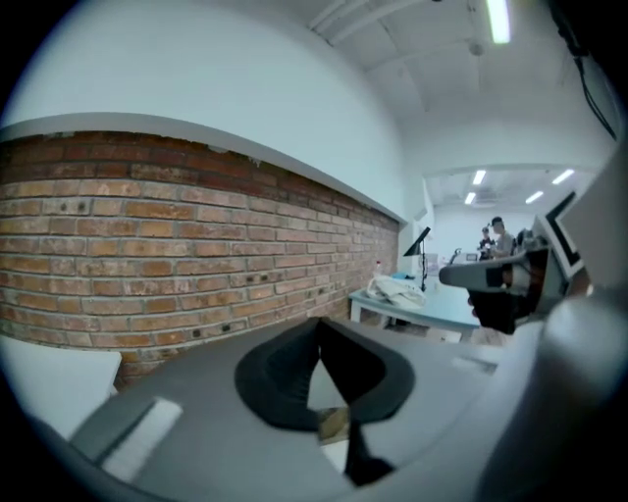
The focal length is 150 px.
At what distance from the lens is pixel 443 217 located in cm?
325.5

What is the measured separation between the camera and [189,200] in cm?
38.1

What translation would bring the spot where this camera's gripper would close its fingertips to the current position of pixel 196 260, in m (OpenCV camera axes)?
(-0.396, -0.006, 0.296)

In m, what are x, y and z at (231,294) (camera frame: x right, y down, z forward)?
(-0.310, 0.179, 0.485)

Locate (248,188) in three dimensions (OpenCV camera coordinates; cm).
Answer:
(-25.7, -22.1, 52.0)

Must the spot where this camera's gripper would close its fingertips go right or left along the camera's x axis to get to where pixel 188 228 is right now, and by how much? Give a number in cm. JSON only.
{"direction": "left", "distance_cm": 41.2}

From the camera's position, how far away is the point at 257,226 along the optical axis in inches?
21.88

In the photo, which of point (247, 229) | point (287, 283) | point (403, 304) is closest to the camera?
point (247, 229)

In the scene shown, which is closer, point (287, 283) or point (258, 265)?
point (258, 265)

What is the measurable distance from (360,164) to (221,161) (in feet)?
2.480

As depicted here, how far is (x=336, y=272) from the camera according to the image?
0.908 metres

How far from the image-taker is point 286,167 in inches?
22.08

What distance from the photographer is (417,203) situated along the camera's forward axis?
5.814 feet

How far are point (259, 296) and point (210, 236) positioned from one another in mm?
298

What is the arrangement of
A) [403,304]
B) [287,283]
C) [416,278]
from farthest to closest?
[416,278] > [403,304] > [287,283]

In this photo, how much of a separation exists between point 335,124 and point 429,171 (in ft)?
6.106

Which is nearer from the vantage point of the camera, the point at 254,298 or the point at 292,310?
the point at 254,298

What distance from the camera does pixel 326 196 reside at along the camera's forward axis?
0.827 m

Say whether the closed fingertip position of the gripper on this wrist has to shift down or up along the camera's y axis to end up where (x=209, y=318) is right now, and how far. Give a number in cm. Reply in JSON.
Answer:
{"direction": "down", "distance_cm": 20.2}

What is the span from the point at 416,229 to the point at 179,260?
244.3 centimetres

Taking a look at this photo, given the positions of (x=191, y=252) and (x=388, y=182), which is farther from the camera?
(x=388, y=182)

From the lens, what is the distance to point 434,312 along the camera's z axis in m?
0.648

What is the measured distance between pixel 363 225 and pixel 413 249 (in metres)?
0.447

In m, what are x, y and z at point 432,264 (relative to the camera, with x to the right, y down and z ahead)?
(1.894, 0.298, 2.035)

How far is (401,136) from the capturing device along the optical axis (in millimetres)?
1827

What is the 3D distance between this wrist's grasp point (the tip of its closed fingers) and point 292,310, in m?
0.640

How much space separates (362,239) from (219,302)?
1.020 meters
